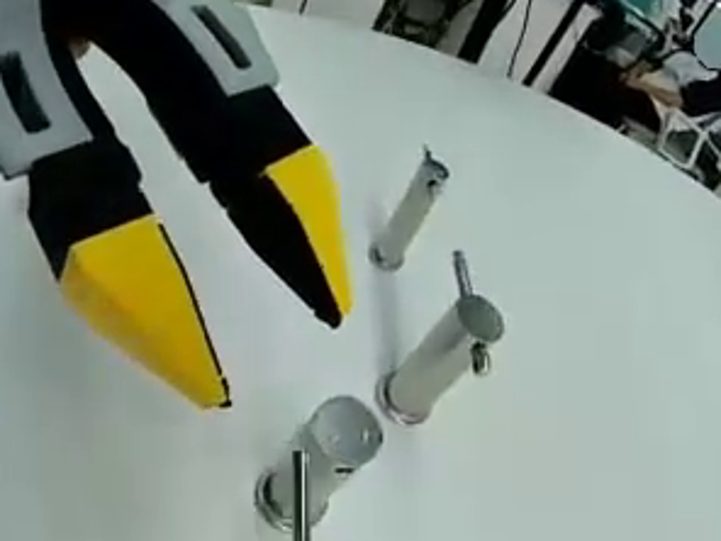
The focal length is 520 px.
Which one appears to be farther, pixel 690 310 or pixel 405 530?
pixel 690 310

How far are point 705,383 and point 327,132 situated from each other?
332mm

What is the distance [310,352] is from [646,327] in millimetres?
261

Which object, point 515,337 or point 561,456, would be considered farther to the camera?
point 515,337

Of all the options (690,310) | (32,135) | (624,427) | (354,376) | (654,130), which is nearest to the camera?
(32,135)

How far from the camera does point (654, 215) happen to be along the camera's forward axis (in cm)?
48.2

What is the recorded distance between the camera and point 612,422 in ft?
0.850

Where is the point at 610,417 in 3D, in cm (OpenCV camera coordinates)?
(14.4, 7.4, 26.0)

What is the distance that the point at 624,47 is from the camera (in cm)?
212.8

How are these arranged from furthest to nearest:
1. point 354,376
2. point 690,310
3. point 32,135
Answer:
point 690,310
point 354,376
point 32,135

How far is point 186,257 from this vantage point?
227 millimetres

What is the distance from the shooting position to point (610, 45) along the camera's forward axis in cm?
207.6

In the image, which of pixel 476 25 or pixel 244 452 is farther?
pixel 476 25

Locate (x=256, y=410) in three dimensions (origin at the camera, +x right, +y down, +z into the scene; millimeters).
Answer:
(-39, 53, 189)

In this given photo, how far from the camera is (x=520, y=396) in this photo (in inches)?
9.59

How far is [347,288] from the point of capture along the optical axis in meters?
0.142

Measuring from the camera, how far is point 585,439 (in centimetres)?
24.2

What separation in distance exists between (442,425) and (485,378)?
0.040 m

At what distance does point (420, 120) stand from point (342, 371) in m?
0.248

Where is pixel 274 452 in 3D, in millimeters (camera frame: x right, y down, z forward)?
(-31, 67, 180)

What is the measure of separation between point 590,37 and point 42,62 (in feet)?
8.089

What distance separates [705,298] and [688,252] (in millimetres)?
67

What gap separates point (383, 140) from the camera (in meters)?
0.354
